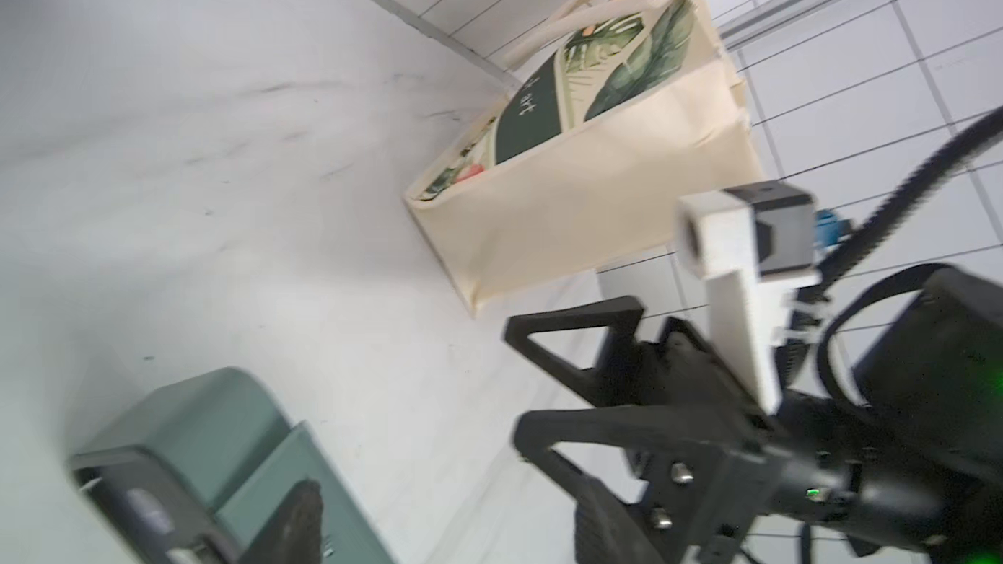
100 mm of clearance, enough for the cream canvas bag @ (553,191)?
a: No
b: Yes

a: No

